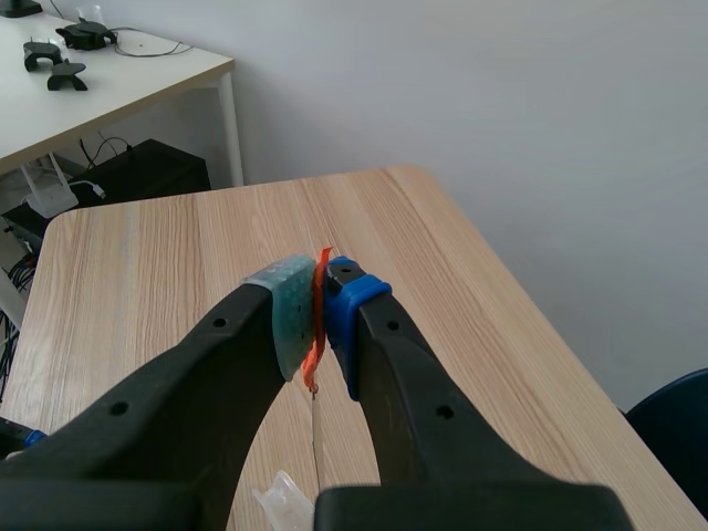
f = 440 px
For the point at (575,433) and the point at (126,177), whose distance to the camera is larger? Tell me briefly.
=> I think the point at (126,177).
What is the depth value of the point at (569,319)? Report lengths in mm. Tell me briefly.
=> That's 1045 mm.
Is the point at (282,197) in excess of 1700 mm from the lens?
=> no
